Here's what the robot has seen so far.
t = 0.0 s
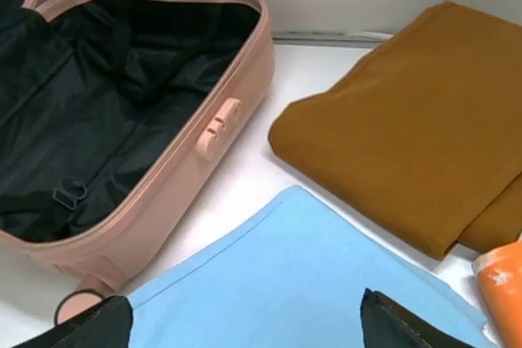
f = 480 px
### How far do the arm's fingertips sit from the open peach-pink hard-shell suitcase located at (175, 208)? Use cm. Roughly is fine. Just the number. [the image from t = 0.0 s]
36

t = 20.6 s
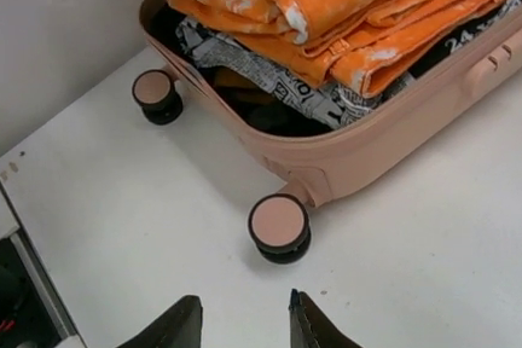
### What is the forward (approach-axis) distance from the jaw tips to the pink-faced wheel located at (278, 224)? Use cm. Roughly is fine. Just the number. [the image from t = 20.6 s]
20

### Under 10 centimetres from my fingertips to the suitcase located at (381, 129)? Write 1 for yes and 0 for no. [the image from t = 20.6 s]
0

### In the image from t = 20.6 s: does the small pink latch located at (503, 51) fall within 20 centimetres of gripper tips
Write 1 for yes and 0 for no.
0

